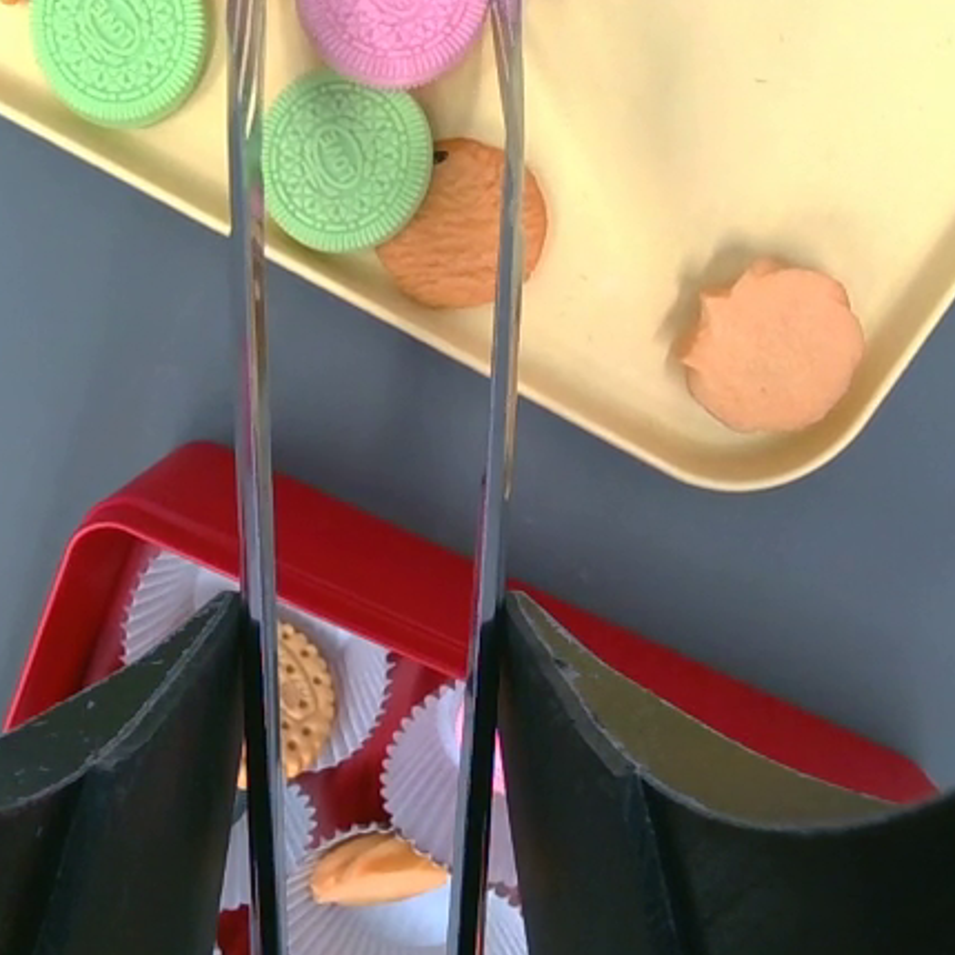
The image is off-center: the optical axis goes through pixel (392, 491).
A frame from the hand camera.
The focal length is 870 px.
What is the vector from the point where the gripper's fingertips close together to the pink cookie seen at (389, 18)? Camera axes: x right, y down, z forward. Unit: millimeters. (3, -129, 49)
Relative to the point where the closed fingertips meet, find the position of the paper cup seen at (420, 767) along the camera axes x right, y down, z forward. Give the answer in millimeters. (12, 57, 94)
